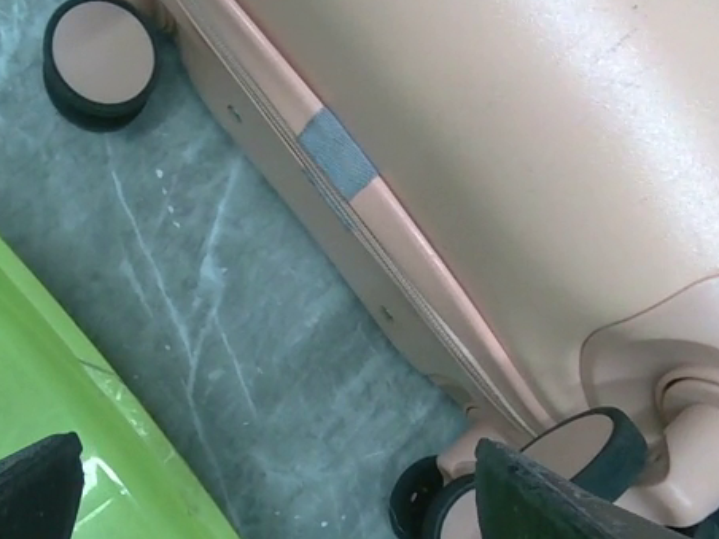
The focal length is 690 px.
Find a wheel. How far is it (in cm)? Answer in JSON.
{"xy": [99, 58], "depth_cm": 32.3}
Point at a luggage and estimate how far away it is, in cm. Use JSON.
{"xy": [619, 183], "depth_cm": 17.9}
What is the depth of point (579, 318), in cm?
19.9
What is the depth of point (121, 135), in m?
0.372
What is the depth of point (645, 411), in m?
0.208
